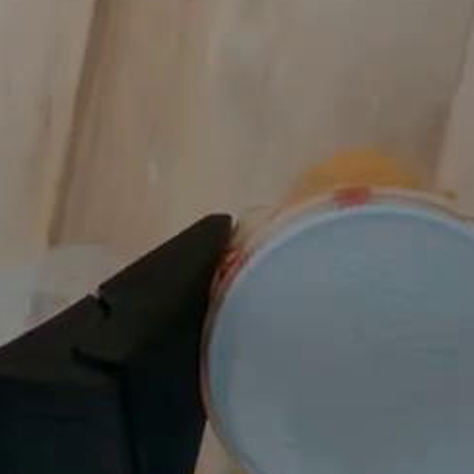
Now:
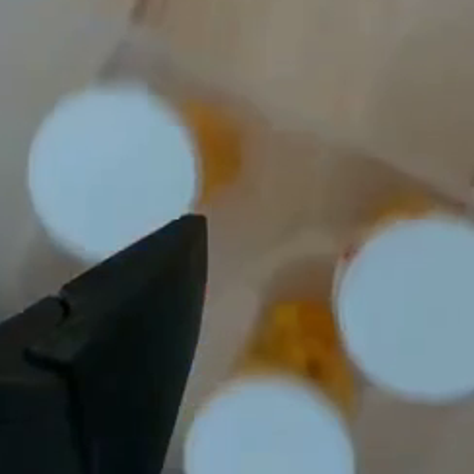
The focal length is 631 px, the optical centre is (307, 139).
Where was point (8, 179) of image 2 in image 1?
out of view
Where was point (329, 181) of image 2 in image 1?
hidden
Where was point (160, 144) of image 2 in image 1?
hidden
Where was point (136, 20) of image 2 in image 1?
[57, 232]
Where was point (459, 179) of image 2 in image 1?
hidden
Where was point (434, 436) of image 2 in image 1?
out of view
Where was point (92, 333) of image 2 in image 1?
on the gripper
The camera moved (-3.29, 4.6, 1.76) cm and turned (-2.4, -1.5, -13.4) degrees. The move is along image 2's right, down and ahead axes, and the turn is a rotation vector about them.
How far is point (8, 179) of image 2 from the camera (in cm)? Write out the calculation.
Match in image 1: out of view, so can't triangulate
Depth: about 23.9 cm
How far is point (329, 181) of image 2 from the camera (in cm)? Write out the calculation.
Match in image 1: hidden, so can't triangulate
Depth: about 22.6 cm
